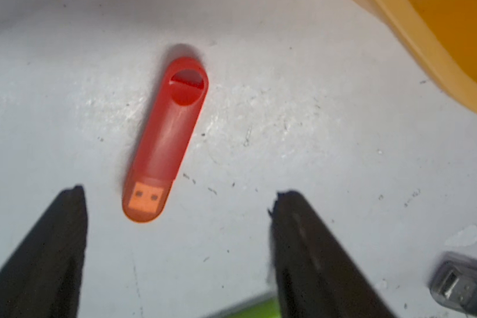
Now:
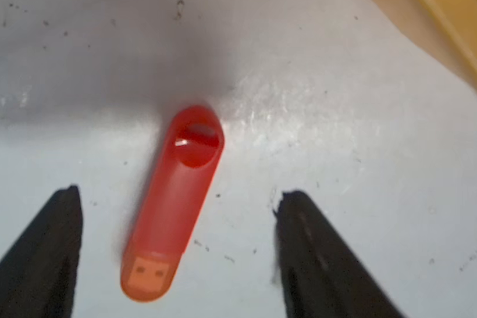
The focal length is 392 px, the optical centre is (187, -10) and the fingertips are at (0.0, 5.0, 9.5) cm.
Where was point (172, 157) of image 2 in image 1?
[166, 97]
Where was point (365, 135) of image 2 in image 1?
[323, 84]
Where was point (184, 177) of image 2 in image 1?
[175, 114]
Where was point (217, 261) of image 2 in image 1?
[202, 193]
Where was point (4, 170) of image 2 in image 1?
[29, 108]
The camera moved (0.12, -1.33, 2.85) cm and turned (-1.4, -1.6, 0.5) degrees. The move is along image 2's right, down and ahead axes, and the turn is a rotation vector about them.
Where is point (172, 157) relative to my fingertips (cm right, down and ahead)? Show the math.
Match in image 1: (166, 97)
Lens distortion: small
With the camera's turn undone = (166, 97) rotated by (1.4, 1.6, -0.5) degrees = (178, 87)
Shift in y = 87 − 157 = -70 px
Pixels from centre = 87 − (-10) = 97 px
Depth = (focal length × move down − pixels from centre × move ahead) / shift = (392 × (-1.33) − 97 × 2.85) / (-70) = (-521.36 − 276.45) / (-70) = -797.81 / (-70) = 11.4 cm
Right of the camera ≈ -0.4 cm
Down from the camera ≈ 4.5 cm
Offset = (right, down, depth) − fingertips = (-0.4, 4.5, 11.4) − (0.0, 5.0, 9.5) = (-0.4, -0.5, 1.9) cm
If I closed now, would that point be between the fingertips? no
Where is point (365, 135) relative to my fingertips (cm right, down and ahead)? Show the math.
Match in image 1: (323, 84)
Lens distortion: small
With the camera's turn undone = (323, 84) rotated by (1.4, 1.6, -0.5) degrees = (335, 74)
Shift in y = 74 − 135 = -61 px
Pixels from centre = 74 − (-10) = 84 px
Depth = (focal length × move down − pixels from centre × move ahead) / shift = (392 × (-1.33) − 84 × 2.85) / (-61) = (-521.36 − 239.4) / (-61) = -760.76 / (-61) = 12.5 cm
Right of the camera ≈ 5.7 cm
Down from the camera ≈ 4.3 cm
Offset = (right, down, depth) − fingertips = (5.7, 4.3, 12.5) − (0.0, 5.0, 9.5) = (5.7, -0.7, 3.0) cm
If I closed now, would that point be between the fingertips? no
